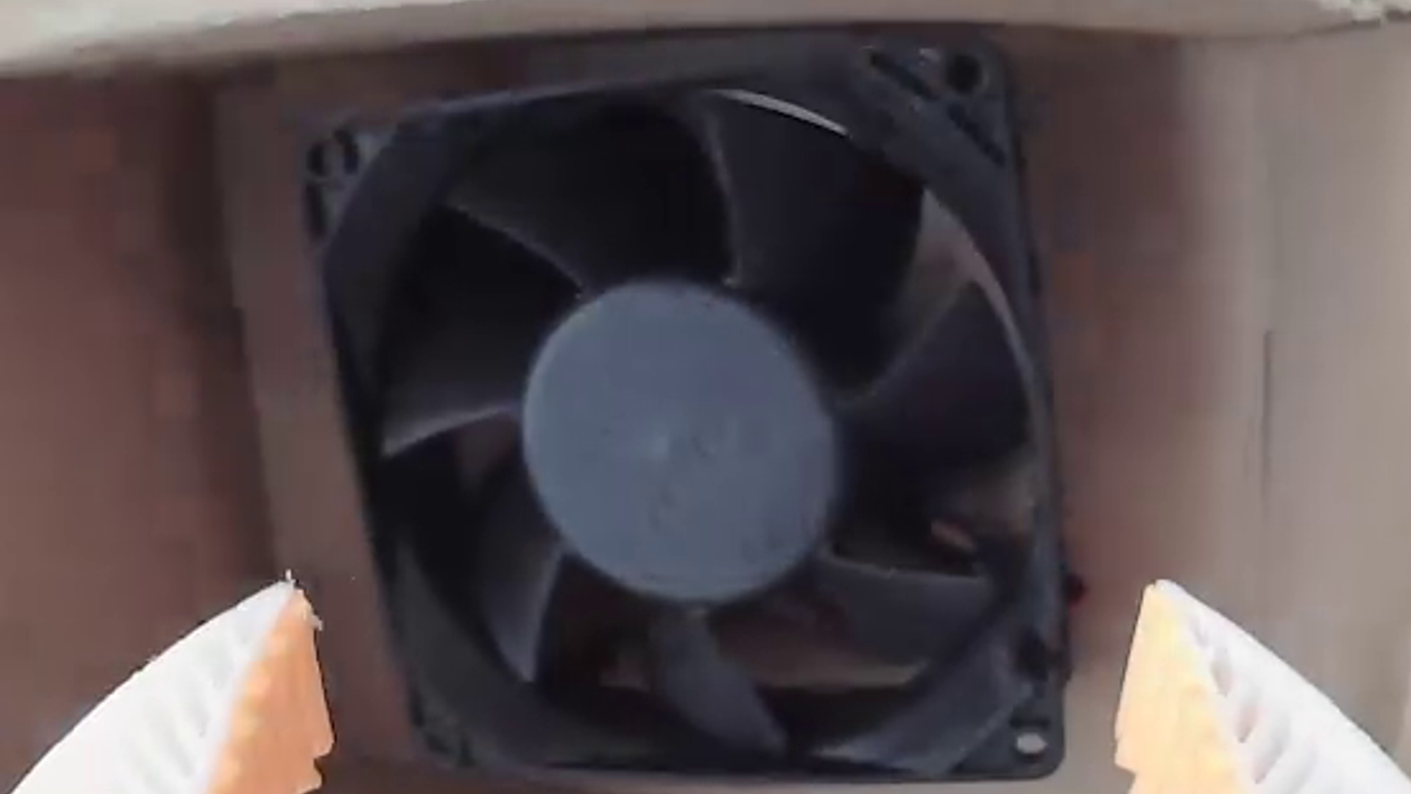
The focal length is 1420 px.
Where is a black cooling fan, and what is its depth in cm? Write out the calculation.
Position in the image: (690, 348)
Edge pixels: (649, 83), (752, 775)
Apparent size = √((752 − 649)² + (775 − 83)²) = 700 px
Actual size ≈ 9.4 cm
Distance = focal length × actual size ÷ apparent size = 1420 × 9.4 ÷ 700 = 19.1 cm
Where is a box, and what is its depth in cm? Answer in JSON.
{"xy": [156, 292], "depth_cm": 20.2}
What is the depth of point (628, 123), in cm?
18.4
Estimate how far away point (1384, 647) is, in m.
0.12
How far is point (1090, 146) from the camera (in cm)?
18.7
